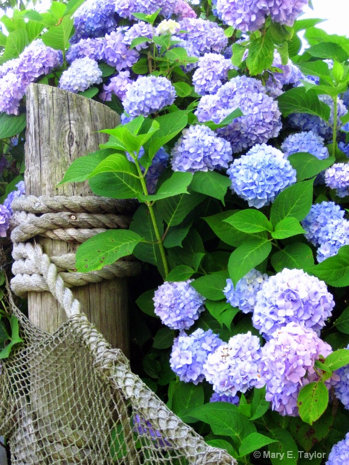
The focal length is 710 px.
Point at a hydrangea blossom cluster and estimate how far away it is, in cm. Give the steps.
Pixel: (289, 365)
Edge pixels: (277, 410), (301, 328)
Size in pixels = √((301 - 277)² + (410 - 328)²) = 85 px
True size ≈ 15.7 cm
Depth = focal length · true size / size in pixels = 710 · 15.7 / 85 = 131.1 cm
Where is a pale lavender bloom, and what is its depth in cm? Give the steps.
Pixel: (292, 302)
Edge pixels: (253, 310), (331, 294)
Size in pixels = √((331 - 253)² + (310 - 294)²) = 80 px
True size ≈ 15.2 cm
Depth = focal length · true size / size in pixels = 710 · 15.2 / 80 = 134.9 cm
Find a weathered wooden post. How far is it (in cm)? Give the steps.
Pixel: (43, 172)
Edge pixels: (53, 88), (113, 346)
Size in pixels = √((113 - 53)² + (346 - 88)²) = 265 px
True size ≈ 62.8 cm
Depth = focal length · true size / size in pixels = 710 · 62.8 / 265 = 168.3 cm
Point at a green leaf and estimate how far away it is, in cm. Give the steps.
Pixel: (105, 249)
Edge pixels: (76, 263), (138, 235)
Size in pixels = √((138 - 76)² + (263 - 235)²) = 68 px
True size ≈ 14.7 cm
Depth = focal length · true size / size in pixels = 710 · 14.7 / 68 = 153.5 cm
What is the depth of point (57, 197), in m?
1.614
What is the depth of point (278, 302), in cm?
134.6
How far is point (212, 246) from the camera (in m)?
1.747
